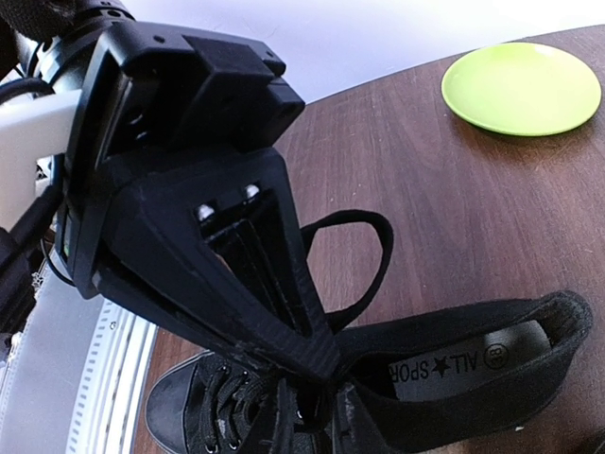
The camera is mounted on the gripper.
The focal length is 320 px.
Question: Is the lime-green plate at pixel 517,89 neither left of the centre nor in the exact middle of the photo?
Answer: yes

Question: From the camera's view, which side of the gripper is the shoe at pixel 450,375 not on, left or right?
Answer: left

